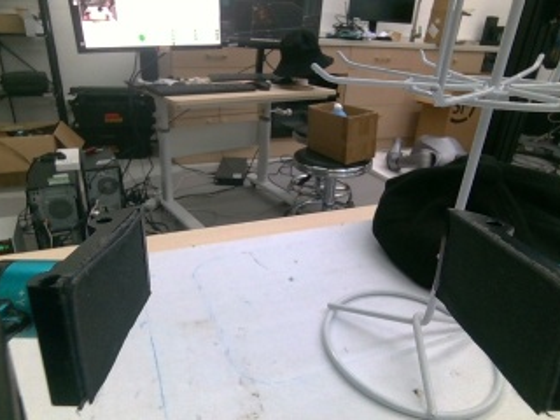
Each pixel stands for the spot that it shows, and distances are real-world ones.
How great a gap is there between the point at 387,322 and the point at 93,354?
31.2cm

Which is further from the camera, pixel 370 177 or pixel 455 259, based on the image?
pixel 370 177

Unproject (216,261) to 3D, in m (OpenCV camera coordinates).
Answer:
(-0.071, 0.057, 0.414)

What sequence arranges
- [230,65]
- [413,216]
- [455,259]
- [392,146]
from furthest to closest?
[392,146]
[230,65]
[413,216]
[455,259]

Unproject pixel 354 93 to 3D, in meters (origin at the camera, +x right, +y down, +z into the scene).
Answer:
(0.545, -0.861, 2.850)

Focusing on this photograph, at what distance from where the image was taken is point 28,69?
2556 mm

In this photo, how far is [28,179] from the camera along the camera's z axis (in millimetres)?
1341

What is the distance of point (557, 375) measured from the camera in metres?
0.069

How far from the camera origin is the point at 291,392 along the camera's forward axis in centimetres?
26.7

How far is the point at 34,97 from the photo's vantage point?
2.545 m

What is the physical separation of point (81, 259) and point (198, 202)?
6.878 feet

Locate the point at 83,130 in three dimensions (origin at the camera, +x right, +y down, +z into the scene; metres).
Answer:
(-1.349, -0.546, 2.512)

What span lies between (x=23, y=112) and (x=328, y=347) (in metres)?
3.031

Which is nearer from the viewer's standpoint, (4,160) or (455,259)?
(455,259)

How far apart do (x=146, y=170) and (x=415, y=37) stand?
99.63 inches

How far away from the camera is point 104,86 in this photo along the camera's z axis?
8.866 feet

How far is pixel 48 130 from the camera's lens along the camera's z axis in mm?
2302

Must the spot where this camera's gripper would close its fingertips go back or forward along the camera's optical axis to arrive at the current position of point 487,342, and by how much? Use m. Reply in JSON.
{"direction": "back", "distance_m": 0.028}

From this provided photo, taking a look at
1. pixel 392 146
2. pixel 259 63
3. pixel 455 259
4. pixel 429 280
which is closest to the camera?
pixel 455 259

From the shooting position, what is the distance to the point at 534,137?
3520 millimetres

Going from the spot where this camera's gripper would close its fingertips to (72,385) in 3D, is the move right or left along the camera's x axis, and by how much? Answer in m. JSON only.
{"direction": "left", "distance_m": 0.039}

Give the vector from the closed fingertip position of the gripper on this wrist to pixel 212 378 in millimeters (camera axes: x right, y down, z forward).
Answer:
(-51, 115, 158)

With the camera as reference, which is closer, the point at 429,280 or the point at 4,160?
the point at 429,280

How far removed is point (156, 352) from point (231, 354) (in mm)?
59

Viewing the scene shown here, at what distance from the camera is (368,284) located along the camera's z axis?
1.294 ft

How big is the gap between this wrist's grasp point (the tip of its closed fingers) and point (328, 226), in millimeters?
397

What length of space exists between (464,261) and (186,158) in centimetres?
269.8
